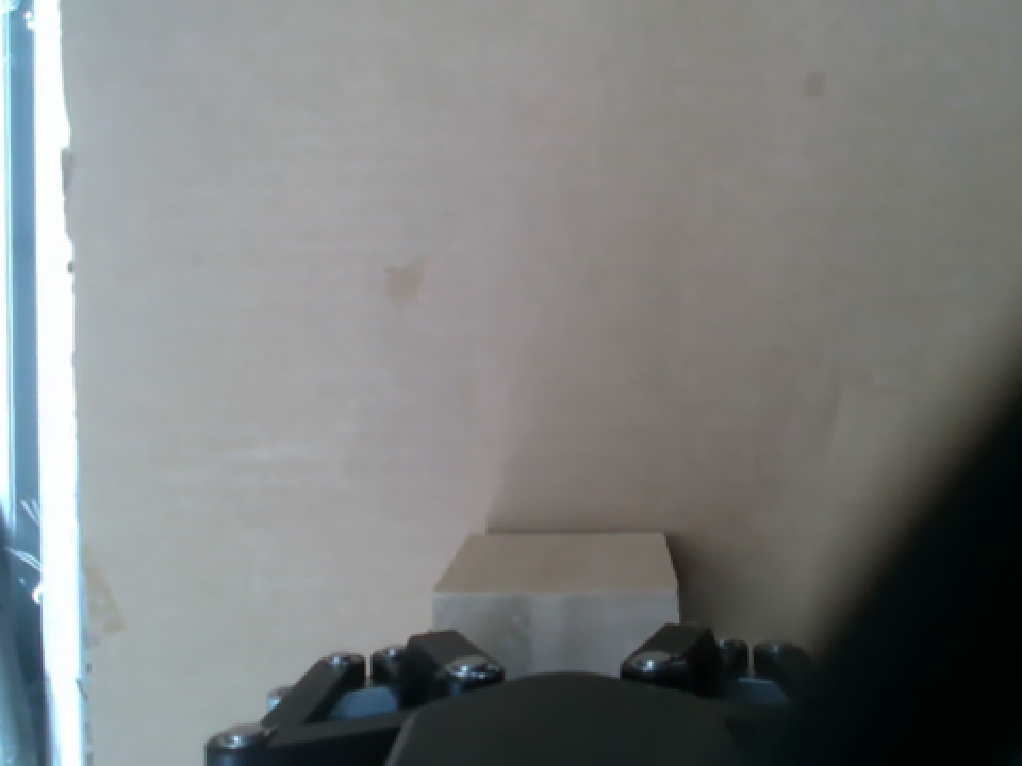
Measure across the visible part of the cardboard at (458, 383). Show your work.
Physical span ≈ 27.6 cm
Edges: (77, 383), (986, 383)
Apparent span = 986 - 77 = 909 px
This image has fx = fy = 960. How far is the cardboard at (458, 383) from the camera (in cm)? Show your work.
Depth = focal length × physical span / apparent span = 960 × 27.6 / 909 = 29.1 cm
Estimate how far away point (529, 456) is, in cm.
29.1
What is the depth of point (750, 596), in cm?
28.9
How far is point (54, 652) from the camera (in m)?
0.31
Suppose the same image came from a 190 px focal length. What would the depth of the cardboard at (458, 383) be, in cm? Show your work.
Depth = focal length × physical span / apparent span = 190 × 27.6 / 909 = 5.8 cm
